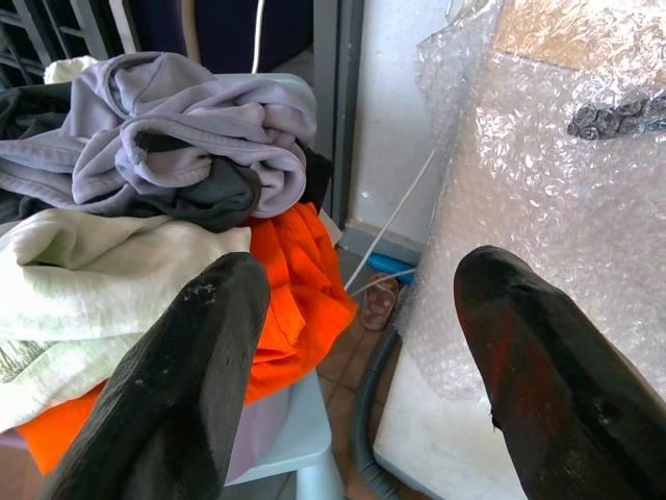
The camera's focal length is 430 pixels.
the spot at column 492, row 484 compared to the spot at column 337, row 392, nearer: the spot at column 492, row 484
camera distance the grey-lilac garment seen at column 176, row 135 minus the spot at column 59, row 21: -85.7 cm
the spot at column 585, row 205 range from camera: 25.2 cm
